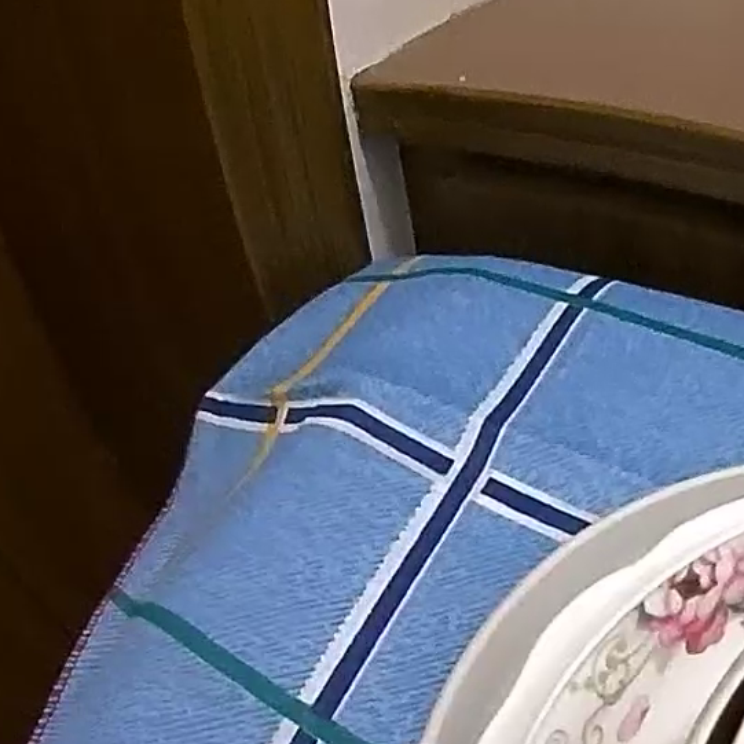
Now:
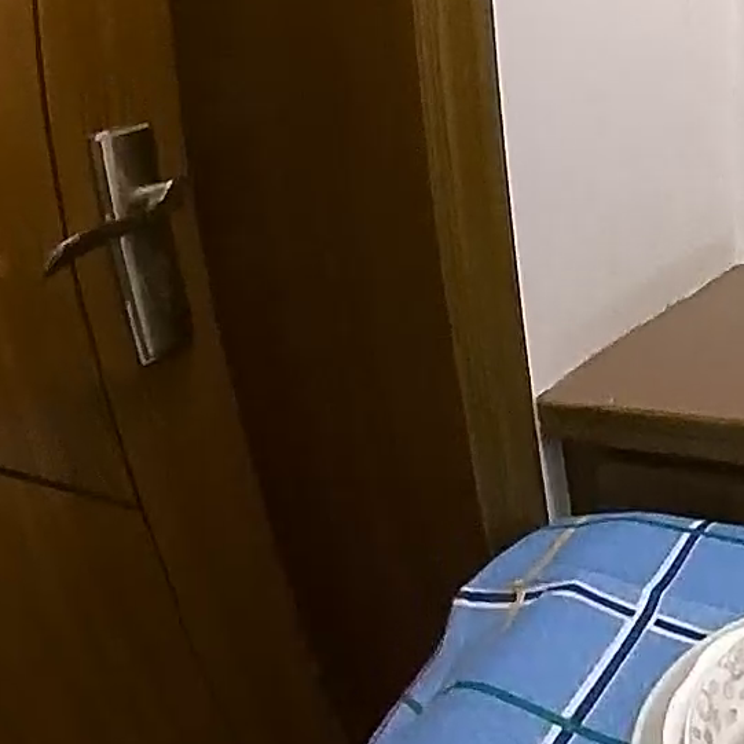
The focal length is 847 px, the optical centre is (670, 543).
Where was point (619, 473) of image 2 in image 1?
[471, 191]
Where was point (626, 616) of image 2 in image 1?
[435, 473]
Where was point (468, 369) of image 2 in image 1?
[212, 41]
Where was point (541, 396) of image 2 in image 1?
[358, 78]
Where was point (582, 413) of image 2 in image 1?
[428, 99]
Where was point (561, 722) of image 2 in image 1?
[298, 712]
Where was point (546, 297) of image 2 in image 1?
out of view
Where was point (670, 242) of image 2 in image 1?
out of view
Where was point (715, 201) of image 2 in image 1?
out of view
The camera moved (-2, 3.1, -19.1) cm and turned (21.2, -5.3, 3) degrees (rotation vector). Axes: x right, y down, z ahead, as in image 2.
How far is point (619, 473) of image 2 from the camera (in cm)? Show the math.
In image 1: (471, 191)
Lens distortion: too large to triangulate
Estimated depth ≈ 55.4 cm
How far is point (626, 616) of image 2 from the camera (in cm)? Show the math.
In image 1: (435, 473)
Lens distortion: small
With the camera's turn undone = (435, 473) rotated by (-21.2, 5.3, -3) degrees = (515, 803)
Shift in y = 803 - 616 = 187 px
Pixels from centre = 803 - 543 = 260 px
Depth = (focal length · move down - pixels from centre · move ahead) / shift = (847 · 3.1 - 260 · (-19.1)) / 187 = (2625.7 - (-4966)) / 187 = 7591.7 / 187 = 40.6 cm
